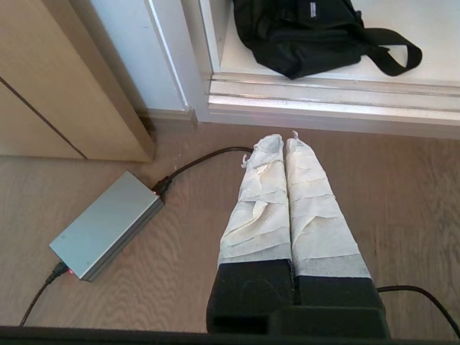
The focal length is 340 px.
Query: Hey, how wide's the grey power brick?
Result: 4.4 in.
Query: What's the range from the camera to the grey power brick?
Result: 26.9 in.
